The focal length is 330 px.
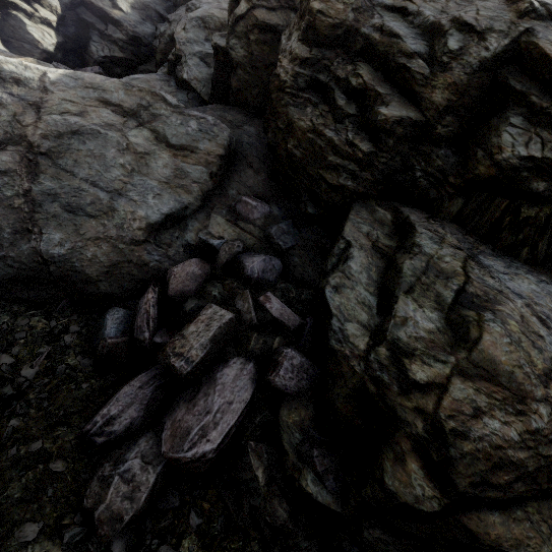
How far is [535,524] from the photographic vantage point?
279cm

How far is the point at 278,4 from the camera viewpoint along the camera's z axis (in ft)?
21.4

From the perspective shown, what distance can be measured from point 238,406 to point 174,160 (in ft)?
13.8

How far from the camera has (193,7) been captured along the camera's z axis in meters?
10.3

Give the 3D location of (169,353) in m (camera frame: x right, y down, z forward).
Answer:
(-1.30, 0.93, 4.03)

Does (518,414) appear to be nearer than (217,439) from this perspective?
Yes

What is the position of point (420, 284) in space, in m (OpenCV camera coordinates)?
(1.51, 0.08, 3.40)

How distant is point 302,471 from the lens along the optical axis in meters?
3.56

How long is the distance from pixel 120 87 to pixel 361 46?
401cm

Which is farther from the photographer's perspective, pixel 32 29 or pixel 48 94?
pixel 32 29

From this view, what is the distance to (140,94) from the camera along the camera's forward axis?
5520 millimetres

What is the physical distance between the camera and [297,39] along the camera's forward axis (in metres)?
5.05

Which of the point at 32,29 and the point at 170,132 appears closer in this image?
the point at 170,132

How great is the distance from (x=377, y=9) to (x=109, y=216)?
5.16 meters

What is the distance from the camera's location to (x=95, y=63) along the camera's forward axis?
467 inches

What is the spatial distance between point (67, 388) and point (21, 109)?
4294mm

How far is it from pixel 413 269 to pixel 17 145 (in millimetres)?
5866

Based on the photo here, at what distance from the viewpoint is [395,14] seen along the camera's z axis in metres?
4.54

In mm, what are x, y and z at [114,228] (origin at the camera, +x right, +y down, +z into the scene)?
(-2553, -764, 5126)

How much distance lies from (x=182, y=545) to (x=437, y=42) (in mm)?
6591

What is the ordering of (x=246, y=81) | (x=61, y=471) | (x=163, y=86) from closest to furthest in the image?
(x=61, y=471) < (x=246, y=81) < (x=163, y=86)

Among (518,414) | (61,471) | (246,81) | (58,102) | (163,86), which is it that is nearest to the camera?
(518,414)

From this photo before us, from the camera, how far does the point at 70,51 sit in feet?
39.5
